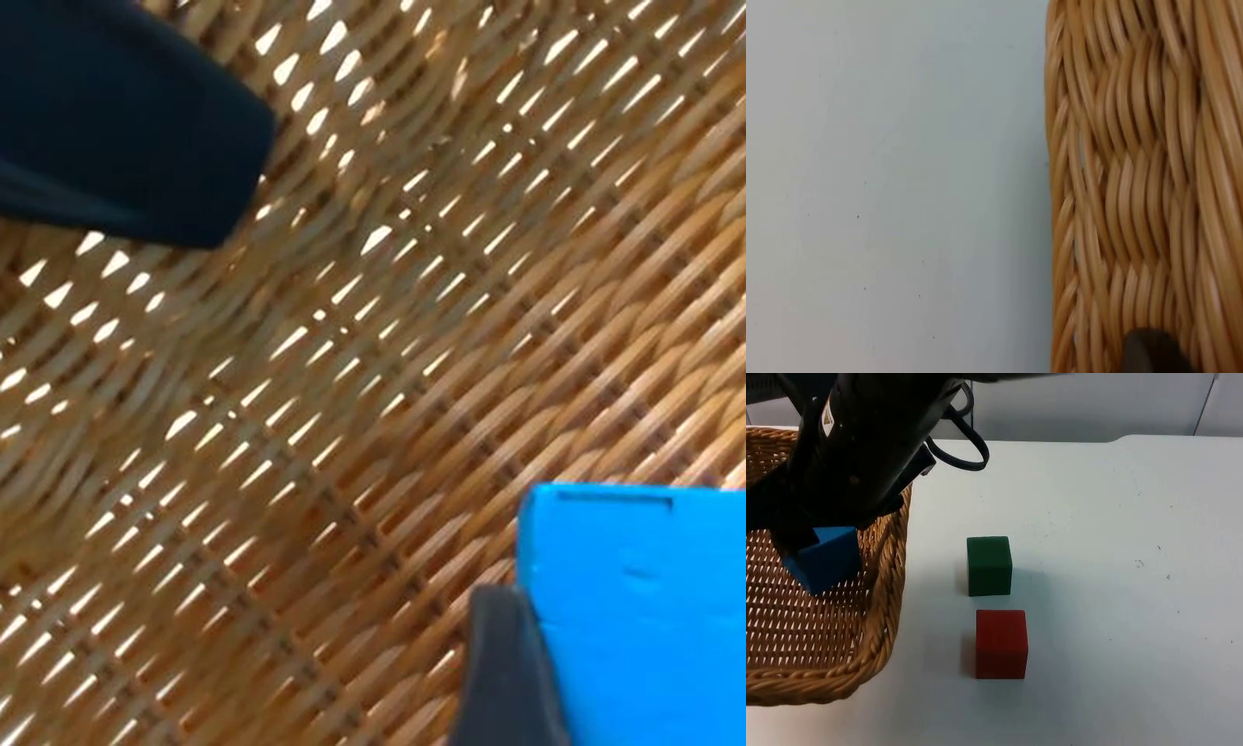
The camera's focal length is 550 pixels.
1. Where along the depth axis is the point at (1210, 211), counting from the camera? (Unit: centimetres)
11 centimeters
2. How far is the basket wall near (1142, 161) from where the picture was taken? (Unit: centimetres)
13 centimeters
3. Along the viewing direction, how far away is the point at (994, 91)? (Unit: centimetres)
31 centimeters
